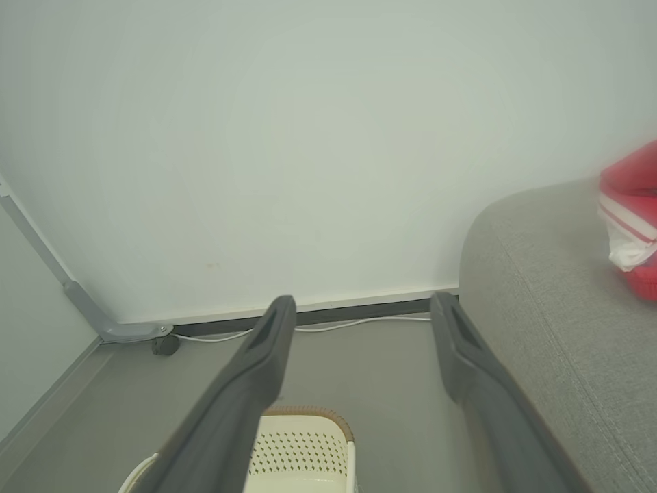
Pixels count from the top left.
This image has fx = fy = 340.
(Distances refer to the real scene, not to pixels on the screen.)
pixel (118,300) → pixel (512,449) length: 1.089 m
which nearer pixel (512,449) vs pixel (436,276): Pixel (512,449)
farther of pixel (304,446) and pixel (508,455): Pixel (304,446)
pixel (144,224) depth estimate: 0.819 m
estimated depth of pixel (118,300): 0.956 m
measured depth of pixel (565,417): 0.226 m
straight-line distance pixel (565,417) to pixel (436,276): 0.568 m
